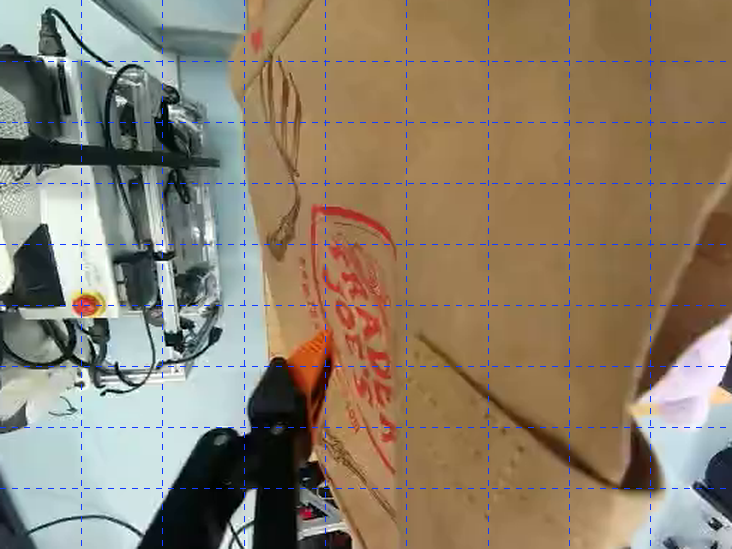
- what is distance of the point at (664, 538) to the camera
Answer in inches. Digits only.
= 76.7
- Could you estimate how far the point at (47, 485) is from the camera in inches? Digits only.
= 45.3
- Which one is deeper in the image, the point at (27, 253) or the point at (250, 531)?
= point at (250, 531)
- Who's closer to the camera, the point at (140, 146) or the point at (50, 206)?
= point at (50, 206)
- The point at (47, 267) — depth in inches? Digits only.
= 19.4
